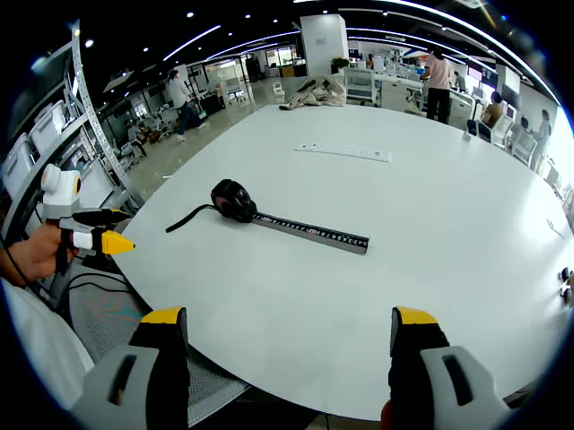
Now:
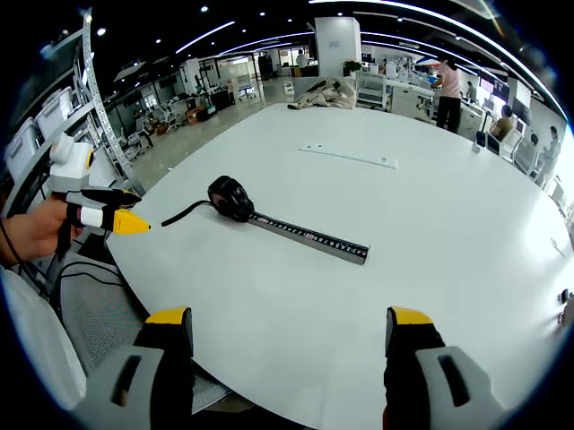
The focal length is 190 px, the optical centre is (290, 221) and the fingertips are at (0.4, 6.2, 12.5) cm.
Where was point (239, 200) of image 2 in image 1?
[242, 201]
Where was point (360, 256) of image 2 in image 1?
[362, 246]
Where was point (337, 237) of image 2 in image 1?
[338, 230]
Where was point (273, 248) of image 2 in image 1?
[276, 245]
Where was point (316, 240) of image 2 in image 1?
[318, 234]
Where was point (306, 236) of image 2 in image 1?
[309, 232]
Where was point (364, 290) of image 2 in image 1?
[367, 280]
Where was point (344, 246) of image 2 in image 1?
[346, 238]
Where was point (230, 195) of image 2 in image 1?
[233, 197]
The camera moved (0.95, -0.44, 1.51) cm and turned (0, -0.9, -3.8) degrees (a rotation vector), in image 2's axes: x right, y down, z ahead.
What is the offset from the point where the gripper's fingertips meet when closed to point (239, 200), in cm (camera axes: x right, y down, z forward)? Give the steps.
In image 1: (242, 201)
Lens distortion: small
With the camera's turn undone = (242, 201) rotated by (0, 0.9, 3.8) degrees = (247, 198)
Disparity in x = 247 - 239 = 8 px, too small to triangulate
Depth by eye ~ 34.4 cm
Right of the camera ~ -9.6 cm
Down from the camera ~ -3.9 cm
Offset = (right, down, depth) - fingertips = (-9.6, -3.9, 34.4) - (0.4, 6.2, 12.5) = (-10.0, -10.1, 21.9) cm
Between the fingers? no
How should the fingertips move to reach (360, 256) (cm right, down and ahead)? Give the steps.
In image 1: (362, 246)
Lens distortion: small
With the camera's turn undone = (362, 246) rotated by (0, 0.9, 3.8) degrees = (364, 251)
Disparity in y = 251 - 256 = -5 px, too small to triangulate
Depth by eye ~ 27.9 cm
Right of the camera ~ 11.0 cm
Down from the camera ~ 5.5 cm
Offset = (right, down, depth) - fingertips = (11.0, 5.5, 27.9) - (0.4, 6.2, 12.5) = (10.6, -0.7, 15.4) cm
Between the fingers? no
